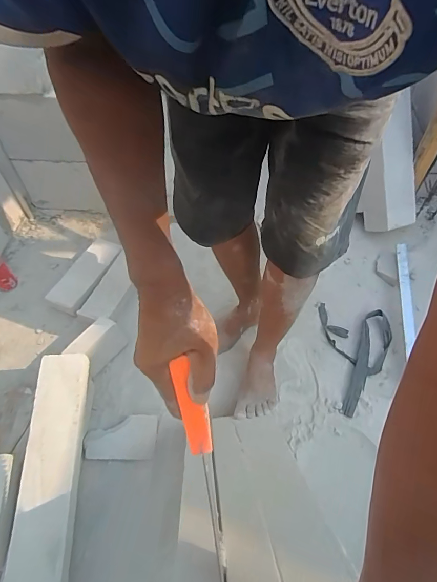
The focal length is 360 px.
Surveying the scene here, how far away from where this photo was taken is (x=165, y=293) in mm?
332

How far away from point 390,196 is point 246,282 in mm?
637

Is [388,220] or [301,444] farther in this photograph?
[388,220]

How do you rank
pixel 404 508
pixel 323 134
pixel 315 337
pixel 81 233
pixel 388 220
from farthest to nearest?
1. pixel 81 233
2. pixel 388 220
3. pixel 315 337
4. pixel 323 134
5. pixel 404 508

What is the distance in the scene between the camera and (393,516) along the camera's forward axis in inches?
8.23

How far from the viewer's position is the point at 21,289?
121.2 centimetres

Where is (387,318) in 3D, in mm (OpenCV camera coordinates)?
(518, 85, 1094)

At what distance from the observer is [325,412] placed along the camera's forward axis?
945 millimetres

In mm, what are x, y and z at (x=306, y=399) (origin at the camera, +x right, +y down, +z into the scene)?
(238, 294, 972)

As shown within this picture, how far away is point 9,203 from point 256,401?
1089 millimetres

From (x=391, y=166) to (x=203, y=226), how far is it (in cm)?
82.2

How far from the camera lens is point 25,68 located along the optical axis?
96.8 cm

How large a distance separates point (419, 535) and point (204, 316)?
8.56 inches

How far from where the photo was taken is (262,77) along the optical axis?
0.225 m

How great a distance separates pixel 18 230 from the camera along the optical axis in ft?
4.389

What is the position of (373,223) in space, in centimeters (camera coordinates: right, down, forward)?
(51.8, -22.5, 119.8)

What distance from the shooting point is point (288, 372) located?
1.023 meters

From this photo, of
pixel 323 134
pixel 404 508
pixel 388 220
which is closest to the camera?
pixel 404 508

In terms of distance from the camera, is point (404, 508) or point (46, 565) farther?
point (46, 565)

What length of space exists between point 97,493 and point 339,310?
83.2 centimetres

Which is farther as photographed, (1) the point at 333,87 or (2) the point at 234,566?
(2) the point at 234,566

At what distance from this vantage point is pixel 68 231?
135.6cm

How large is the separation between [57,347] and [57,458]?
385 mm
